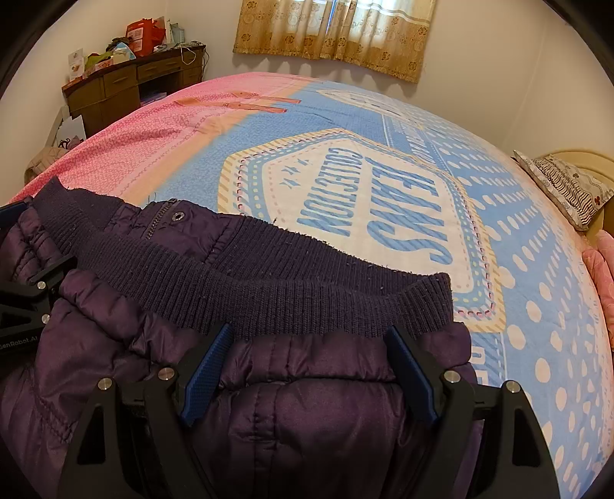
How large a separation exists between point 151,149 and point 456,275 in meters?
0.429

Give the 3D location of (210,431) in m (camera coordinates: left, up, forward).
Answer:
(0.037, -0.063, 0.066)

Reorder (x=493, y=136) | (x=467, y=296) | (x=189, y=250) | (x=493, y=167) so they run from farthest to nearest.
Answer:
(x=493, y=136)
(x=493, y=167)
(x=467, y=296)
(x=189, y=250)

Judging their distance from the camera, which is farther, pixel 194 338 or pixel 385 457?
pixel 194 338

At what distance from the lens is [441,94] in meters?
1.322

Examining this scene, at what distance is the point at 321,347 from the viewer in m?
0.099

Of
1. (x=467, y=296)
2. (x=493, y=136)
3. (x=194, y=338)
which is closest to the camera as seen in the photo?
(x=194, y=338)

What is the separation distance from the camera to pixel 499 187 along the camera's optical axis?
1.338ft

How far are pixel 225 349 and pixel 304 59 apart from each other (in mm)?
2095

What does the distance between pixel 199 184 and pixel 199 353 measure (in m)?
0.208

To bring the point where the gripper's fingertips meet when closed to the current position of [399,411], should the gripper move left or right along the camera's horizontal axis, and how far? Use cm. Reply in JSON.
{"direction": "right", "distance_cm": 3.4}

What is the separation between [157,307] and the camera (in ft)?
0.359

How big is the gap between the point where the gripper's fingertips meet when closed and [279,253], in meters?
0.055

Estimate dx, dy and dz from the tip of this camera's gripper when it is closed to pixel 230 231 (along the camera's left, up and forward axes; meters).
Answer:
(0.058, 0.059, 0.033)

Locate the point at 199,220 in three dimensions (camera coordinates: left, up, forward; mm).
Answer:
(84, 32, 164)

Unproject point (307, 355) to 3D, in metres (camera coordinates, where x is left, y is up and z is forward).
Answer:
(0.001, -0.040, 0.097)

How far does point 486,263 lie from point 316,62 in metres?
1.974

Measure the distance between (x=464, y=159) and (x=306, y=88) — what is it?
55.0 centimetres

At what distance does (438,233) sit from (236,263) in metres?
0.217

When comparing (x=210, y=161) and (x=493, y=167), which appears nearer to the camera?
(x=210, y=161)

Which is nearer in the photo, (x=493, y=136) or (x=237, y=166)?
(x=237, y=166)

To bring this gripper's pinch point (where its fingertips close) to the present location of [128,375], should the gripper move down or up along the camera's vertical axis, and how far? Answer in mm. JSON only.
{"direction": "down", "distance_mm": 21}

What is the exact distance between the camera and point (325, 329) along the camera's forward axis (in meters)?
0.109

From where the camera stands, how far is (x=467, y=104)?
1.294m

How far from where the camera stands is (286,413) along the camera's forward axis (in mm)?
75

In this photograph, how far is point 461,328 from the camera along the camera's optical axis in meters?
0.110

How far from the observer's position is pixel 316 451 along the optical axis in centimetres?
6.5
